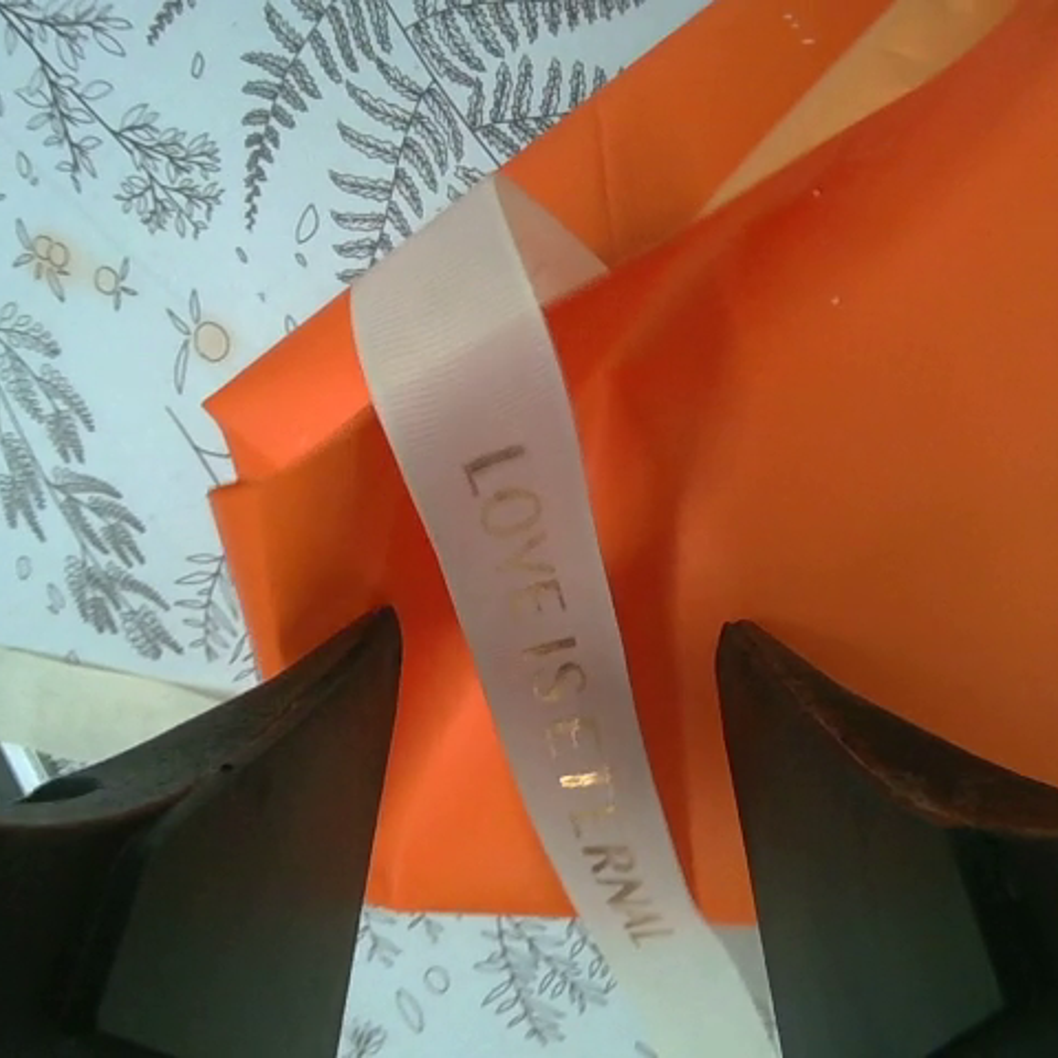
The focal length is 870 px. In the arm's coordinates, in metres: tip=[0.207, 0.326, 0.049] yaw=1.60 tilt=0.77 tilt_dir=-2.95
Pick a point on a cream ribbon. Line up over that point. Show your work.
Cream ribbon: at (457, 353)
Going straight down, the gripper lands at: (556, 636)
Offset right in the picture ≈ -0.006 m
Offset up in the picture ≈ 0.045 m
Picture right, in the arm's axes = (cos(yaw), sin(yaw)) = (cos(1.60), sin(1.60)) = (-0.029, 1.000)
Picture up, in the arm's axes = (-sin(yaw), cos(yaw)) = (-1.000, -0.029)
Move = offset right × picture right + offset up × picture up = -0.006 × (-0.029, 1.000) + 0.045 × (-1.000, -0.029) = (-0.045, -0.007) m
Target = tip + move = (0.207, 0.326) + (-0.045, -0.007) = (0.162, 0.319) m
Distance to move = √((-0.045)² + (-0.007)²) = 0.046 m
Lined up already (within 0.02 m)? 0.046 ≥ 0.02, so no
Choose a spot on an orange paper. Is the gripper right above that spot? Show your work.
Orange paper: at (922, 408)
Going straight down, the gripper lands at: (556, 636)
Offset right in the picture ≈ 0.060 m
Offset up in the picture ≈ 0.039 m
Picture right, in the arm's axes = (cos(yaw), sin(yaw)) = (cos(1.60), sin(1.60)) = (-0.029, 1.000)
Picture up, in the arm's axes = (-sin(yaw), cos(yaw)) = (-1.000, -0.029)
Move = offset right × picture right + offset up × picture up = 0.060 × (-0.029, 1.000) + 0.039 × (-1.000, -0.029) = (-0.041, 0.059) m
Target = tip + move = (0.207, 0.326) + (-0.041, 0.059) = (0.166, 0.385) m
Distance to move = √((-0.041)² + 0.059²) = 0.072 m
Lined up (within 0.02 m)? 0.072 ≥ 0.02, so no
